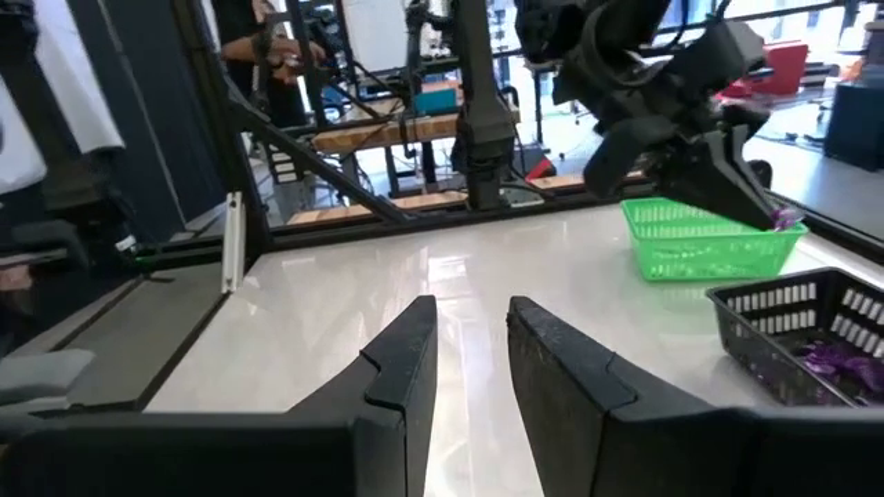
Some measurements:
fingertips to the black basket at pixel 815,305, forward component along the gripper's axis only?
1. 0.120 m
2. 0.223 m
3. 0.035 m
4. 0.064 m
2
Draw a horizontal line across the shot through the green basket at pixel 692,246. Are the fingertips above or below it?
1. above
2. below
2
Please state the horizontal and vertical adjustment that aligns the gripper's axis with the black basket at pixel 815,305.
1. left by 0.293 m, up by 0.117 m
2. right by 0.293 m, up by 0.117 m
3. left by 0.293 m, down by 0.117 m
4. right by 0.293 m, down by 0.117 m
4
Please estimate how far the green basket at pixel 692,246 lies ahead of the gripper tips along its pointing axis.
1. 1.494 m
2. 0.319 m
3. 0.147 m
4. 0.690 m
2
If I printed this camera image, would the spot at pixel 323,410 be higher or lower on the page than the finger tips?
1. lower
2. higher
1
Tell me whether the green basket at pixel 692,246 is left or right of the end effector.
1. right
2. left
1
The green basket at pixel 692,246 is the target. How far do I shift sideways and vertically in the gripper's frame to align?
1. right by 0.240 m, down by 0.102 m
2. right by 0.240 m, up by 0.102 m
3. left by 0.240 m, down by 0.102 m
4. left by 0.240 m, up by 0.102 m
1
